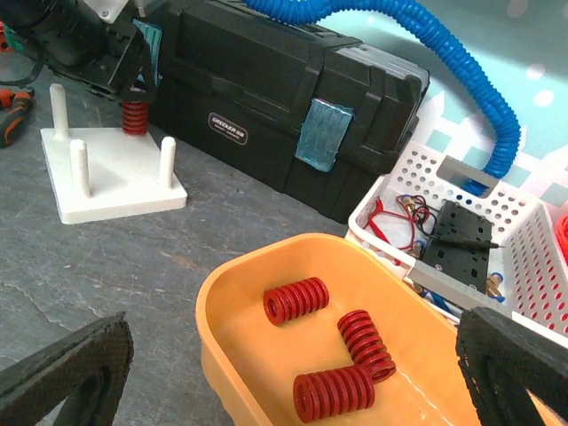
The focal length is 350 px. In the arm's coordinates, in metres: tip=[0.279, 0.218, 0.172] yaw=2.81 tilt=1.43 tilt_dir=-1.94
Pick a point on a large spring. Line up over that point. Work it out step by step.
Large spring: at (332, 392)
Spot straight below the gripper: below the image
Offset right in the image ≈ 0.071 m
Offset up in the image ≈ 0.057 m
Image right, in the arm's axes = (cos(yaw), sin(yaw)) = (cos(2.81), sin(2.81)) = (-0.946, 0.326)
Image up, in the arm's axes = (-sin(yaw), cos(yaw)) = (-0.326, -0.946)
Move = offset right · image right + offset up · image up = 0.071 · (-0.946, 0.326) + 0.057 · (-0.326, -0.946) = (-0.086, -0.031) m
New position = tip + move = (0.279, 0.218) + (-0.086, -0.031) = (0.193, 0.187) m
Length of the move = √((-0.086)² + (-0.031)²) = 0.091 m
Lined up before the move (within 0.02 m)? 0.091 ≥ 0.02, so no
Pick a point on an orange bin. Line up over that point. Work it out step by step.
Orange bin: at (253, 358)
Spot straight below the gripper: below the image
Offset right in the image ≈ 0.021 m
Offset up in the image ≈ 0.089 m
Image right, in the arm's axes = (cos(yaw), sin(yaw)) = (cos(2.81), sin(2.81)) = (-0.946, 0.326)
Image up, in the arm's axes = (-sin(yaw), cos(yaw)) = (-0.326, -0.946)
Move = offset right · image right + offset up · image up = 0.021 · (-0.946, 0.326) + 0.089 · (-0.326, -0.946) = (-0.049, -0.077) m
New position = tip + move = (0.279, 0.218) + (-0.049, -0.077) = (0.230, 0.141) m
Length of the move = √((-0.049)² + (-0.077)²) = 0.091 m
Lined up before the move (within 0.02 m)? 0.091 ≥ 0.02, so no
